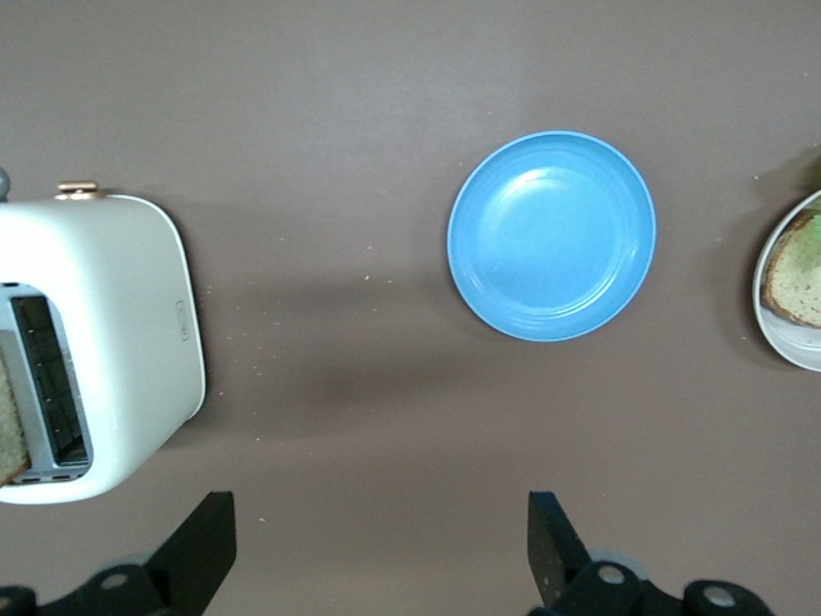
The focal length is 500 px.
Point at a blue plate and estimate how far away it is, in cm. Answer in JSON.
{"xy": [552, 231], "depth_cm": 48.4}
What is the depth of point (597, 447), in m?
0.549
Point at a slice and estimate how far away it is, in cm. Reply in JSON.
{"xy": [790, 289], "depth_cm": 48.6}
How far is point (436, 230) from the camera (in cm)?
48.8
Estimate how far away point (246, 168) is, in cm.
47.0
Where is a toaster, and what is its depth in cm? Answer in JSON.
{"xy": [104, 365], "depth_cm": 34.9}
